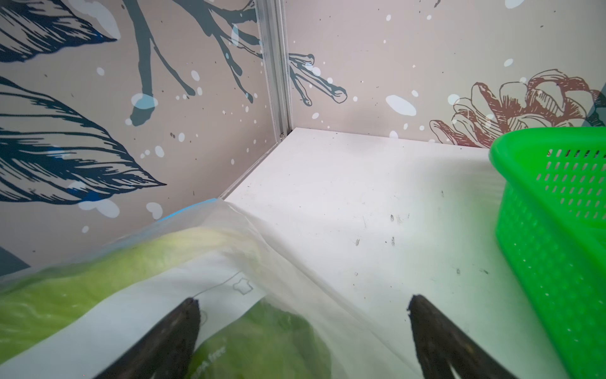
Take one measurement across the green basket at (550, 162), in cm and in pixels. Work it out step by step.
Real size ≈ 17.2 cm
Edge pixels: (547, 128), (547, 332)
Apparent size = 332 − 128 = 204 px
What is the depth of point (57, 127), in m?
0.201
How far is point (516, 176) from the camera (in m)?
0.162
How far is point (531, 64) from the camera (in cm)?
34.2
